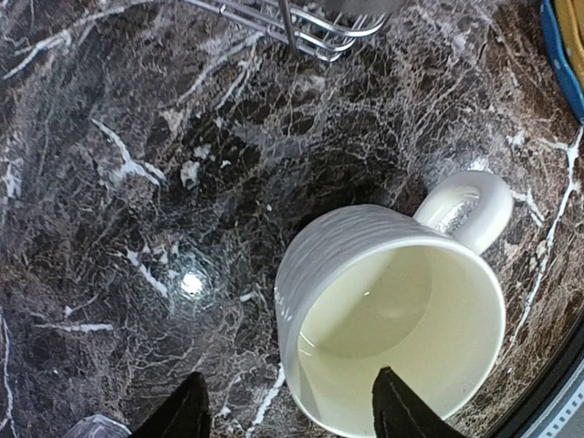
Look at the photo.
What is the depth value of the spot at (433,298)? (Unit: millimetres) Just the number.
174

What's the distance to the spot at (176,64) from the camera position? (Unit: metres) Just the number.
0.173

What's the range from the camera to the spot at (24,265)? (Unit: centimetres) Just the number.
18.8

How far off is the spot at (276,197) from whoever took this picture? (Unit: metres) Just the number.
0.181

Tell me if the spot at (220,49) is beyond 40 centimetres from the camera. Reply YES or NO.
NO

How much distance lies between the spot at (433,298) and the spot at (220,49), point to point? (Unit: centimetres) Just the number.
20.3

